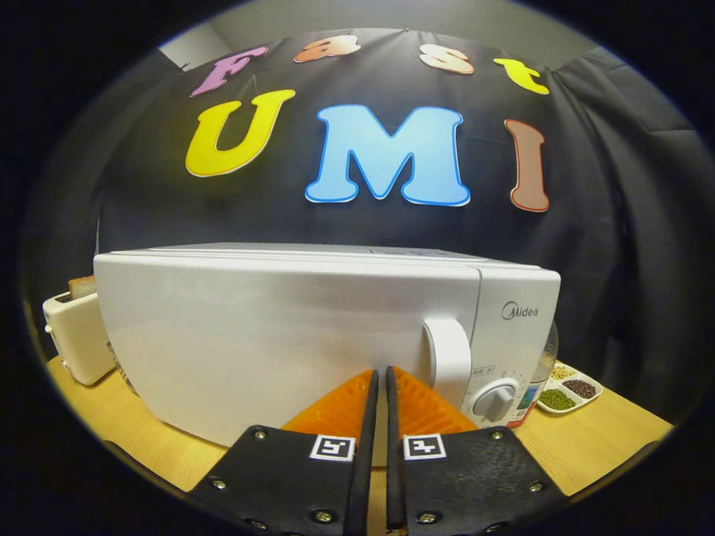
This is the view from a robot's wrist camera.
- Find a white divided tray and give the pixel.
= x=568, y=388
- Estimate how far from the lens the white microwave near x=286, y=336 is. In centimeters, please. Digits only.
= 13.3
